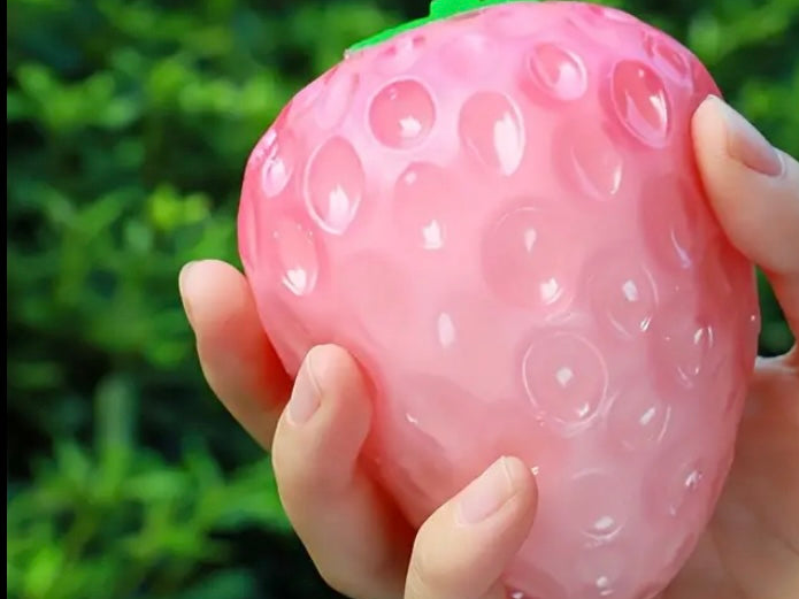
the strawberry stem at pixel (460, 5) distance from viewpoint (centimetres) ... 28
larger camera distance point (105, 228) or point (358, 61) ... point (105, 228)
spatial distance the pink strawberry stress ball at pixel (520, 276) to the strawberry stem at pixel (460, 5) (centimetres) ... 4
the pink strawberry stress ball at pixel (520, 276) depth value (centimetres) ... 26
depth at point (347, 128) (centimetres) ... 26
